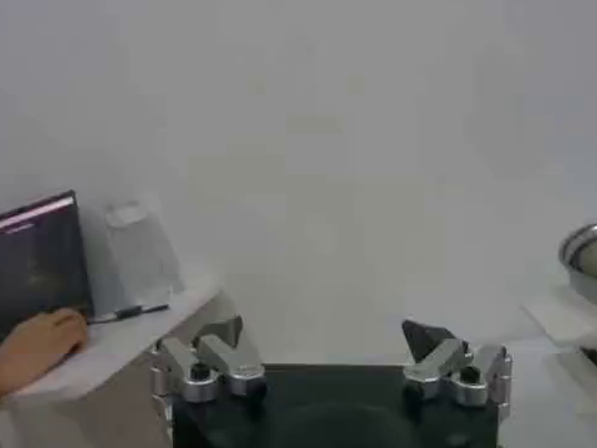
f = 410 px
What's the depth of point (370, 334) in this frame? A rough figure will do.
74 centimeters.
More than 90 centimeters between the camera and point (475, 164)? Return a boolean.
False
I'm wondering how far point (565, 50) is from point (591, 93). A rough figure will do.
7 centimeters.
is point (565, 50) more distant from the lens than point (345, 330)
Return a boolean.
False
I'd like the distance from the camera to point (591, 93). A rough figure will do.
57 centimeters.
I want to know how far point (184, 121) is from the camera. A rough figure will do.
78 centimeters.
